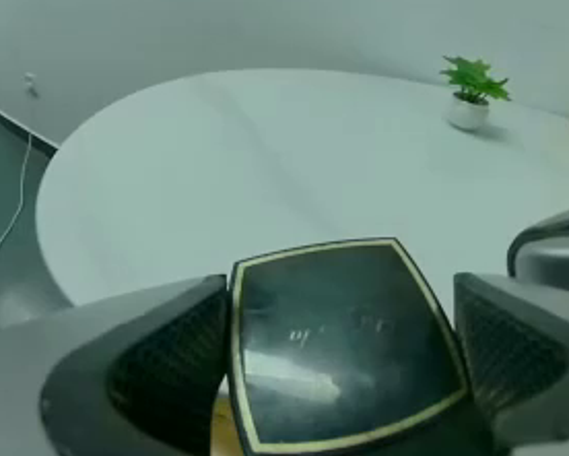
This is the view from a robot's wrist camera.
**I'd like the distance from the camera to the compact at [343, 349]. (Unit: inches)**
3.8

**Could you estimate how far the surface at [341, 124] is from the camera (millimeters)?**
388

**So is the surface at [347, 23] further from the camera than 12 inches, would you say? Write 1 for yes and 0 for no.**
1

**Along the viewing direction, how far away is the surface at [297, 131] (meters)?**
0.373

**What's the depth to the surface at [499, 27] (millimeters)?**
412

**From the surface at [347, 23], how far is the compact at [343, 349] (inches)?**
25.2

